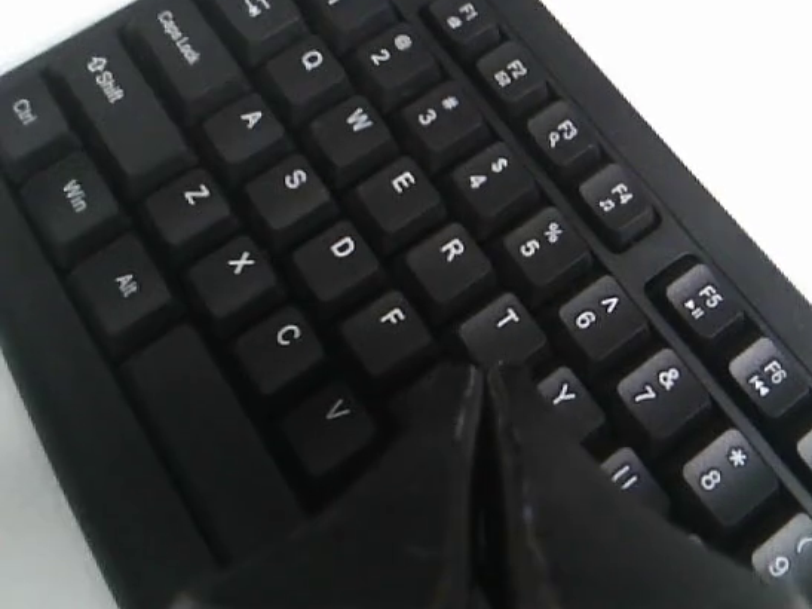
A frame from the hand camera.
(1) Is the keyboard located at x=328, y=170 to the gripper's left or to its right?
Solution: Left.
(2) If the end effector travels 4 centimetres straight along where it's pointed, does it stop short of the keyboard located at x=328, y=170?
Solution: Yes.
